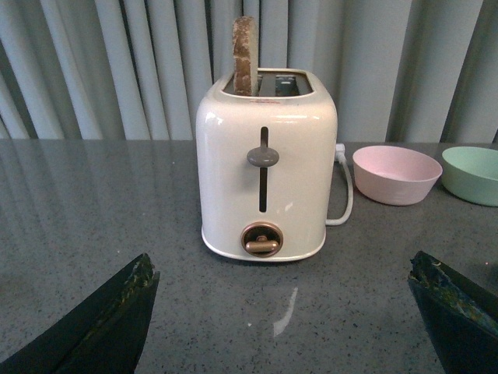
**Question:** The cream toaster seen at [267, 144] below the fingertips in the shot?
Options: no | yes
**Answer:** no

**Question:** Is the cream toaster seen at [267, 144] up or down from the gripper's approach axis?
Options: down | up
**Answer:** down

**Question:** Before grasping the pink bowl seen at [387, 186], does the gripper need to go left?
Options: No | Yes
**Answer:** No

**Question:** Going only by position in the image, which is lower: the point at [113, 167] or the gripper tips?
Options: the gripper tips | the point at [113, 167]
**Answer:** the gripper tips

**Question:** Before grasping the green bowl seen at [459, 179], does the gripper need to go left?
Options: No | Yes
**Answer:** No

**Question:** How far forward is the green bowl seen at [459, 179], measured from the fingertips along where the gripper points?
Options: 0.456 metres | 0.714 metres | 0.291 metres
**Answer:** 0.291 metres

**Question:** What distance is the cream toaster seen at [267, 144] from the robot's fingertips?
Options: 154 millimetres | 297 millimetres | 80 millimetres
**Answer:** 154 millimetres

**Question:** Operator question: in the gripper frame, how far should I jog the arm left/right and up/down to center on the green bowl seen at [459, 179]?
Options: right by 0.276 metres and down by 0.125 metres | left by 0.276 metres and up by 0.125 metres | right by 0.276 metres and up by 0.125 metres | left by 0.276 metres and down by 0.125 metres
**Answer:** right by 0.276 metres and down by 0.125 metres

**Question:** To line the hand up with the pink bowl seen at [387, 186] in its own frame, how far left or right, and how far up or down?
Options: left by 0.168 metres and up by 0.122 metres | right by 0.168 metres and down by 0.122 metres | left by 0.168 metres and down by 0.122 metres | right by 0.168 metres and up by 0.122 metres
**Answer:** right by 0.168 metres and down by 0.122 metres

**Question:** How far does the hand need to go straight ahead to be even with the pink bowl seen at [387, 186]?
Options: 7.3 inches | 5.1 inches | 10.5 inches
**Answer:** 10.5 inches

